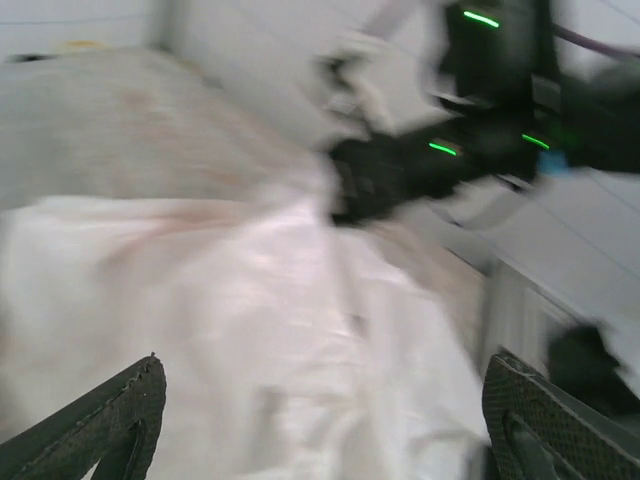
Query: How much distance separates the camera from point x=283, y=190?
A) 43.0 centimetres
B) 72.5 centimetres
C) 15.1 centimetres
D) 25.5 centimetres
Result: D) 25.5 centimetres
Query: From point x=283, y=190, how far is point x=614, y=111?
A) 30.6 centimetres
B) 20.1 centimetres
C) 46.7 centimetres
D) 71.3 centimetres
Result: B) 20.1 centimetres
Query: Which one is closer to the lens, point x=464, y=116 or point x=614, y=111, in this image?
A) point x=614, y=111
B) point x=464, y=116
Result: A) point x=614, y=111
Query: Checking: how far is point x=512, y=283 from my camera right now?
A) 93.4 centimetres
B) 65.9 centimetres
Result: B) 65.9 centimetres
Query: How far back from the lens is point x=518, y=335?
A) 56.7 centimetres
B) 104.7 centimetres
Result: A) 56.7 centimetres
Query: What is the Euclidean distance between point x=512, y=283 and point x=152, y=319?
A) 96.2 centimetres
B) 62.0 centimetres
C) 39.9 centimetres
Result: B) 62.0 centimetres
